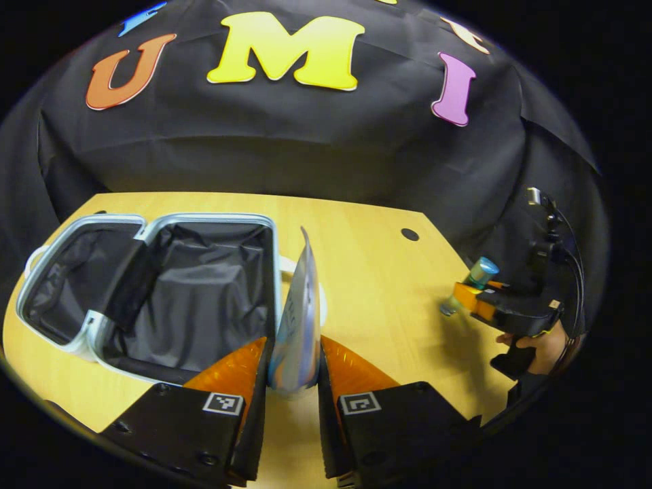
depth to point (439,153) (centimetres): 49.7
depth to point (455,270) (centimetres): 46.3
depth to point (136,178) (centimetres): 39.6
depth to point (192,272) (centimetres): 28.5
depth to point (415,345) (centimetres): 29.1
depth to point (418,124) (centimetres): 43.0
